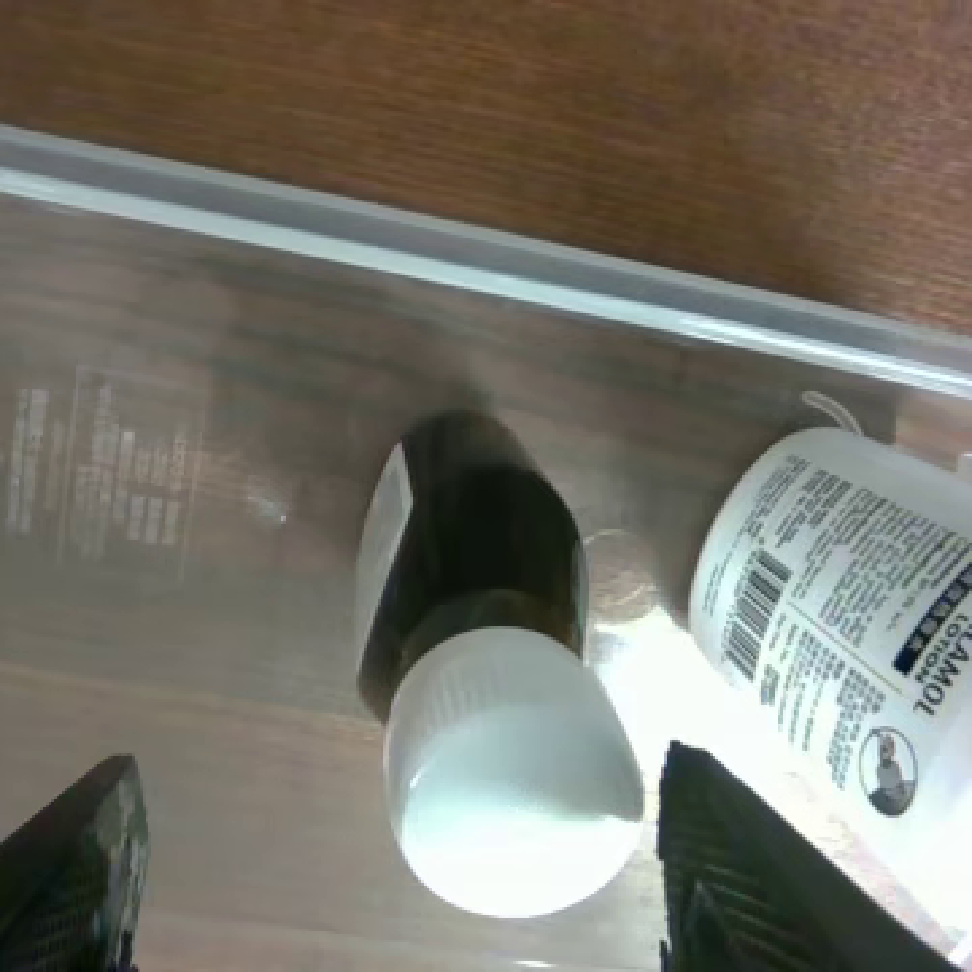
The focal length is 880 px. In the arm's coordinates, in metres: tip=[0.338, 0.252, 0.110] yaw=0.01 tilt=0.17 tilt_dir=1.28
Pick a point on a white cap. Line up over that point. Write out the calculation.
White cap: at (514, 778)
Spot straight below the gripper: (348, 496)
Gap right in the picture ≈ 0.018 m
Gap up in the picture ≈ -0.003 m
Picture right, in the arm's axes = (cos(yaw), sin(yaw)) = (cos(0.01), sin(0.01)) = (1.000, 0.010)
Picture up, in the arm's axes = (-sin(yaw), cos(yaw)) = (-0.010, 1.000)
Move = gap right * picture right + gap up * picture up = 0.018 * (1.000, 0.010) + (-0.003) * (-0.010, 1.000) = (0.018, -0.003) m
Target = tip + move = (0.338, 0.252) + (0.018, -0.003) = (0.356, 0.249) m
Length of the move = sqrt(0.018^2 + (-0.003)^2) = 0.018 m
Lined up to begin with (within 0.02 m)? 0.018 < 0.02, so yes
